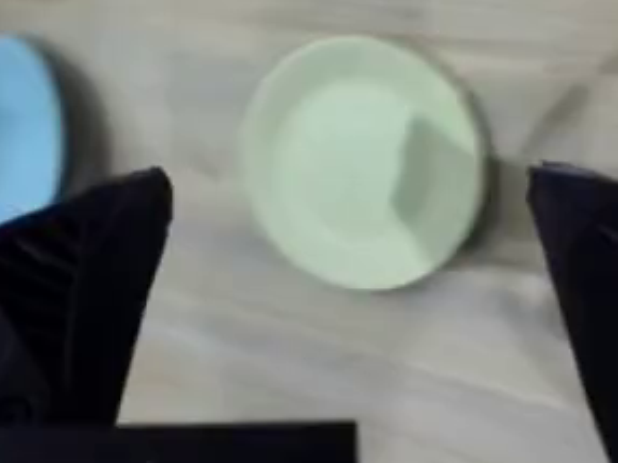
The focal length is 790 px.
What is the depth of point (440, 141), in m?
0.34
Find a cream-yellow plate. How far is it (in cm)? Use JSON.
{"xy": [362, 141], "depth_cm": 35.3}
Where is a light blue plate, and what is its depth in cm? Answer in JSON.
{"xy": [3, 156], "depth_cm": 42.8}
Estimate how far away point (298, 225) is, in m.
0.37
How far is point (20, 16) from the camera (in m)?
0.43
